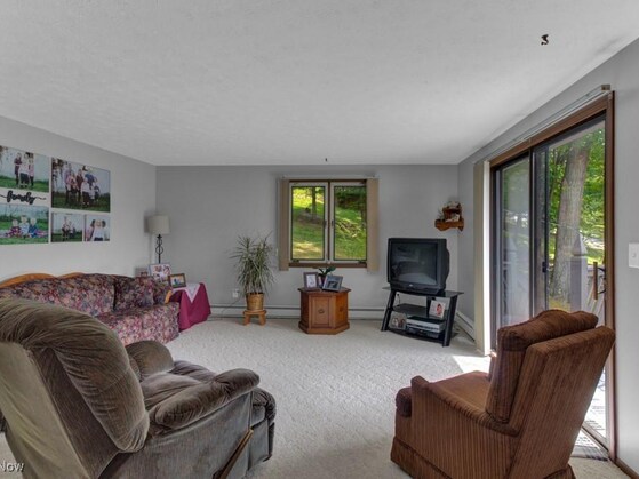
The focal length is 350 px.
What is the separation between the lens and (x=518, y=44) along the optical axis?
1.87 meters

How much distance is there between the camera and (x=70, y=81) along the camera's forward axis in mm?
2425

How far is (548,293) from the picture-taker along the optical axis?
9.13 ft

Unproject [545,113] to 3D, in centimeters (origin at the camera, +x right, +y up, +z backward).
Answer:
(177, 98, -269)

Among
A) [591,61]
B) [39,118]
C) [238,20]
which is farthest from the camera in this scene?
[39,118]

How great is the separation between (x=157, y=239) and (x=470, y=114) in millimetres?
4639

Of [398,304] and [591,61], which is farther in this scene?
[398,304]

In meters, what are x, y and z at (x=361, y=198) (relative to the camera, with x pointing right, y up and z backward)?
(0.64, 0.62, -5.26)

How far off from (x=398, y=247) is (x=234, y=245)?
246cm

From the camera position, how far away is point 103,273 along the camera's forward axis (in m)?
4.36

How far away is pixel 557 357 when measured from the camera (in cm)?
125

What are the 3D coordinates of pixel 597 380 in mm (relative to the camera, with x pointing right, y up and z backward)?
(1171, -592, -1444)

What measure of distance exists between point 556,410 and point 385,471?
96cm

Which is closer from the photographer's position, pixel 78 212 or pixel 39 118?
pixel 39 118

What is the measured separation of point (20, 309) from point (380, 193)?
450cm

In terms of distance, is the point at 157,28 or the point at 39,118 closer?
the point at 157,28

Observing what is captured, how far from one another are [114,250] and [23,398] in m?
3.74

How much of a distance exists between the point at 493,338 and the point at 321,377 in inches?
80.9

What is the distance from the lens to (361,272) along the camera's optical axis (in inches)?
206

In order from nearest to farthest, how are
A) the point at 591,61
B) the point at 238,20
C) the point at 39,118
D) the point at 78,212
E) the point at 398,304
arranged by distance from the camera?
1. the point at 238,20
2. the point at 591,61
3. the point at 39,118
4. the point at 78,212
5. the point at 398,304

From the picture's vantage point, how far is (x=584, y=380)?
4.58 feet

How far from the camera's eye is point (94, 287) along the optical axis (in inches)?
146

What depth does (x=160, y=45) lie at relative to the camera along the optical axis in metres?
1.94
